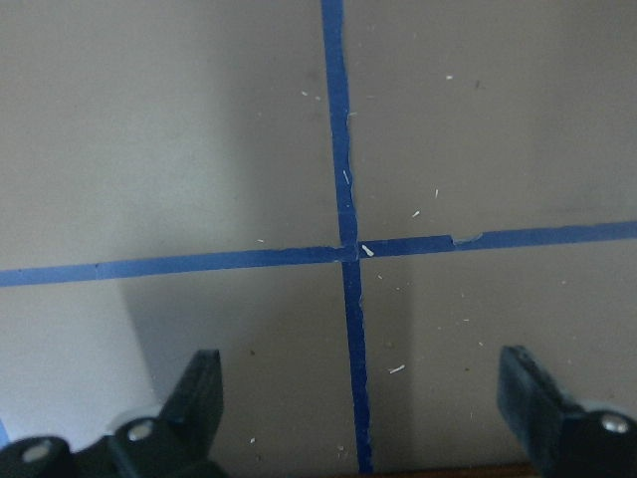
Depth estimate for the spot at pixel 344,149, please. I need it in m. Roughly 0.231 m
How far is the spot at pixel 147,66 from me, looking through this camera, in m? Roughly 0.219 m
distance camera the spot at pixel 389,409
I need it in m. Roughly 0.287 m
The spot at pixel 498,107 — depth, in m? Roughly 0.222 m
depth of the spot at pixel 623,181
I need it in m. Roughly 0.233 m
Tell me the distance from the camera to the spot at pixel 430,209. I need it in m. Roughly 0.240 m
